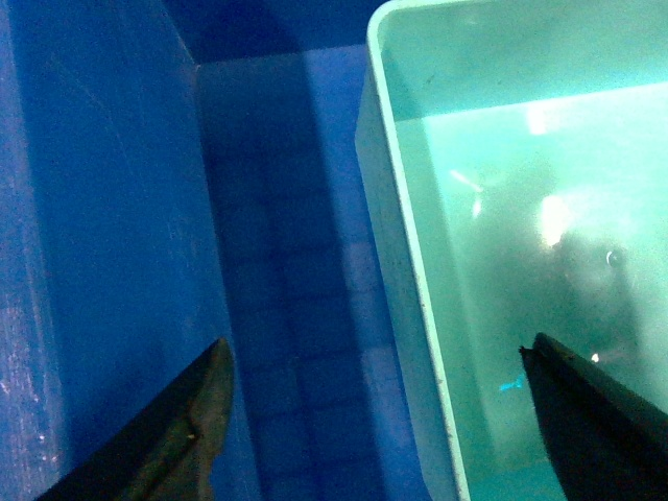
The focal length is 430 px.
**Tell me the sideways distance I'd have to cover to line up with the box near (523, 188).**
10.3 centimetres to the right

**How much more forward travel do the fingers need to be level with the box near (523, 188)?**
17.2 centimetres

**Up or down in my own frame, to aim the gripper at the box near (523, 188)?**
down

